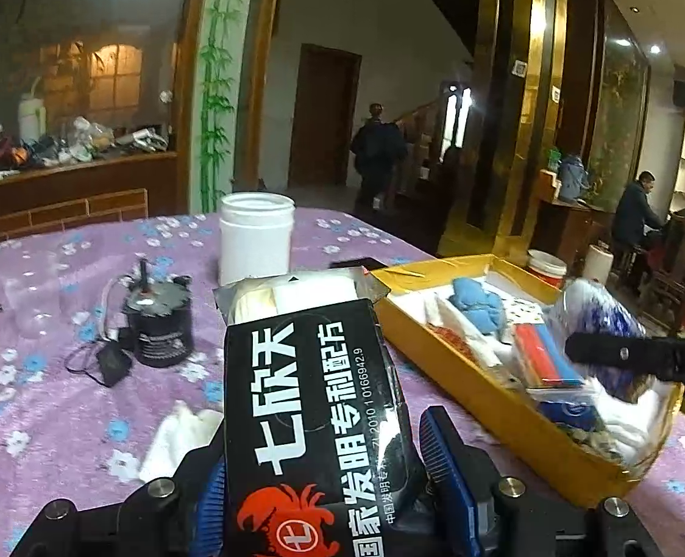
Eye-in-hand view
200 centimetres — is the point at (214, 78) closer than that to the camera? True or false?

true

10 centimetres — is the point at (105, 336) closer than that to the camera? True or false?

false

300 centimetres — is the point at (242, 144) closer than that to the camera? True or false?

true

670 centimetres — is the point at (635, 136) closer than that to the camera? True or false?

true

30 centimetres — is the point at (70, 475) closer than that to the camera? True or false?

true

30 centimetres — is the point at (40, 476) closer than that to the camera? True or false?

true

